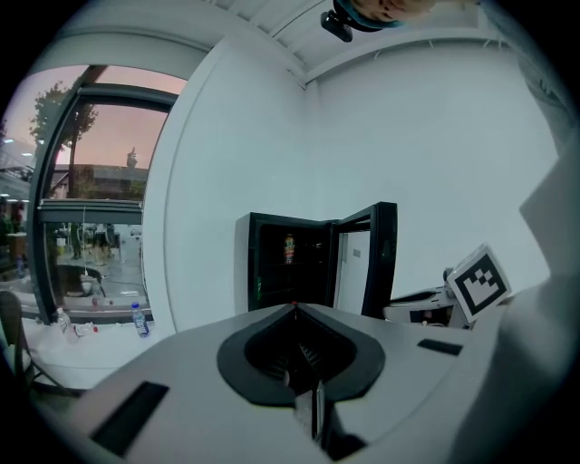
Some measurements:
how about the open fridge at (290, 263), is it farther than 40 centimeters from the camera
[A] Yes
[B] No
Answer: A
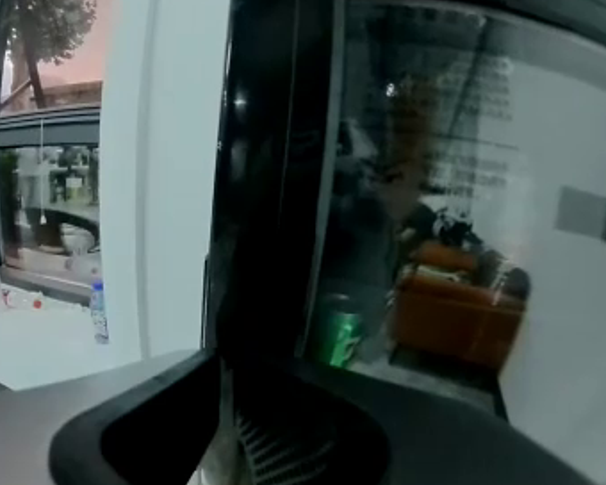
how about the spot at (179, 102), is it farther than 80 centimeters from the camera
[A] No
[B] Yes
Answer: A
